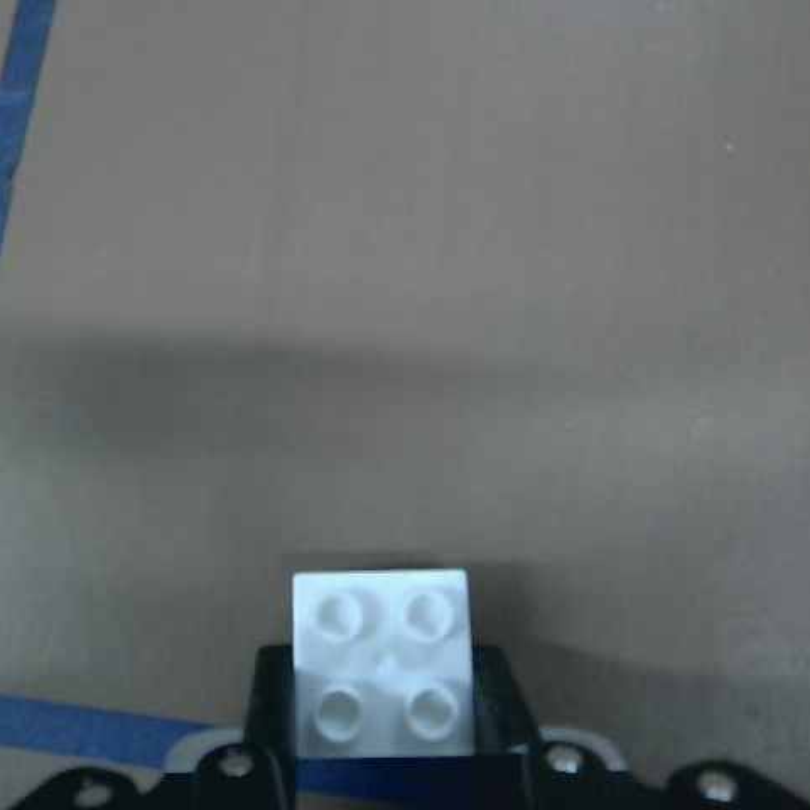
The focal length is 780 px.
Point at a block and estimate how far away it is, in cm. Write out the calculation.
Location: (380, 637)
Endpoints: (380, 570), (385, 756)
Span in the image = √((385 - 380)² + (756 - 570)²) = 186 px
True span ≈ 3.3 cm
Depth = focal length × true span / span in the image = 780 × 3.3 / 186 = 13.8 cm
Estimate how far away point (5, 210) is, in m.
0.19
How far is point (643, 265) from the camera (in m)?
0.18
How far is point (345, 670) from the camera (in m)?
0.14
